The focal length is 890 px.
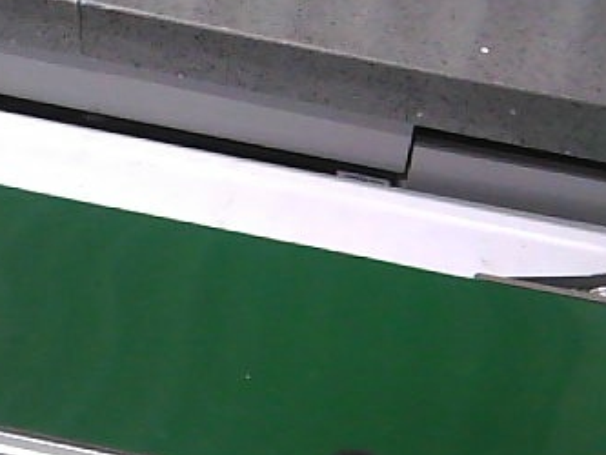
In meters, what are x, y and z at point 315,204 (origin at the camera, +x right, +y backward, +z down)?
(0.009, -0.602, -0.015)

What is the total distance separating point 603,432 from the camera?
363 mm

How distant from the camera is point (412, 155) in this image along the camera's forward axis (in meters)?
0.62

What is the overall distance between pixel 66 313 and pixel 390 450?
150mm

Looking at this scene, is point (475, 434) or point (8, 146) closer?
point (475, 434)

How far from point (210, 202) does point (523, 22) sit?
26.7 cm

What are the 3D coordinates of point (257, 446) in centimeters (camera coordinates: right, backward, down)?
(-1.7, -33.7, 8.4)

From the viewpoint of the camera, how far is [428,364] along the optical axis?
38.5 cm

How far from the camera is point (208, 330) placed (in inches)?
15.23

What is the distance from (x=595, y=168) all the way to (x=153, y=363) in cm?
36.4

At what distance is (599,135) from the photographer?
0.57m

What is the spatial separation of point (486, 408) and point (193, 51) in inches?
12.90

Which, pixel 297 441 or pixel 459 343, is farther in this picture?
pixel 459 343

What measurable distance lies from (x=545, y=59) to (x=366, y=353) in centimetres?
31.1

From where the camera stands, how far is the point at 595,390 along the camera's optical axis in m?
0.38

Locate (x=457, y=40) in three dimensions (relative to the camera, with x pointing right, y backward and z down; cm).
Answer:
(10.5, -61.8, -12.6)

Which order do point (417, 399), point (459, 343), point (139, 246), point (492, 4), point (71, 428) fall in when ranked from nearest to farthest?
point (71, 428) < point (417, 399) < point (459, 343) < point (139, 246) < point (492, 4)

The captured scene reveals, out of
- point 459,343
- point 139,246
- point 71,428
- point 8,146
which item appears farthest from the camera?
point 8,146

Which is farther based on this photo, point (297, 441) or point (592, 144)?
point (592, 144)

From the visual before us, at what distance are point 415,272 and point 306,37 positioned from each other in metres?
0.22

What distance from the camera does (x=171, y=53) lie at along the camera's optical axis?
595 mm

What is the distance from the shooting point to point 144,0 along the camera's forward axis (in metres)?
0.60

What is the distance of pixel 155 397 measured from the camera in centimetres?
35.1
